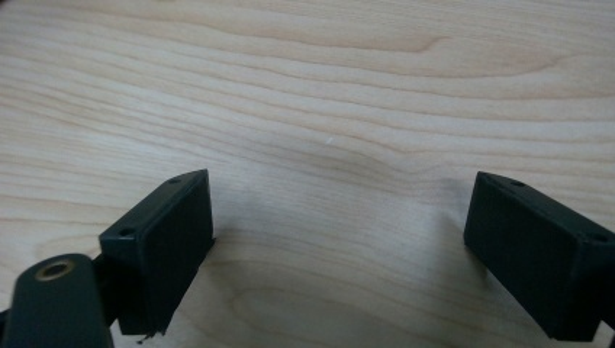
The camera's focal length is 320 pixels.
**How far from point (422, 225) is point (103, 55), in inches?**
6.1 inches

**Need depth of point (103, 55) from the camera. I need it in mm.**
143 millimeters

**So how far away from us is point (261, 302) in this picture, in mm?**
94 millimeters

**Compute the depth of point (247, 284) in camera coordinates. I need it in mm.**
96 millimeters

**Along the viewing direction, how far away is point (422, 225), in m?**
0.103 meters

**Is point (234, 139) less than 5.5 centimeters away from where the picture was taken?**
nope

